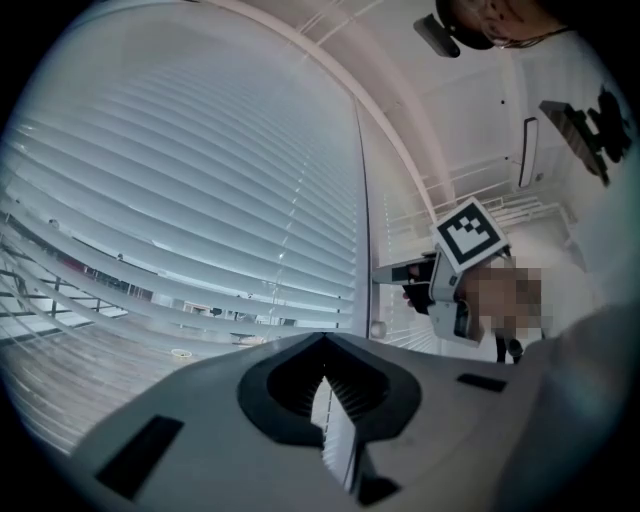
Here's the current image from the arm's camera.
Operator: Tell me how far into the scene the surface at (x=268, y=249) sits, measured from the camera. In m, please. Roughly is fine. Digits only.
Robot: 0.17
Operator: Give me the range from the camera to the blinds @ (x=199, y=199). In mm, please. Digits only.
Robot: 125
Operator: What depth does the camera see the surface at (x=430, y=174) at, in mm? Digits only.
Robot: 2156
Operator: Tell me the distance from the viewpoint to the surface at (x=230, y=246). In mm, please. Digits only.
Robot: 143
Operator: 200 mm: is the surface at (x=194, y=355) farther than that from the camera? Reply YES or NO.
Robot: NO
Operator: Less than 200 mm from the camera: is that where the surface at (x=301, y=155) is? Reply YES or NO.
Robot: NO
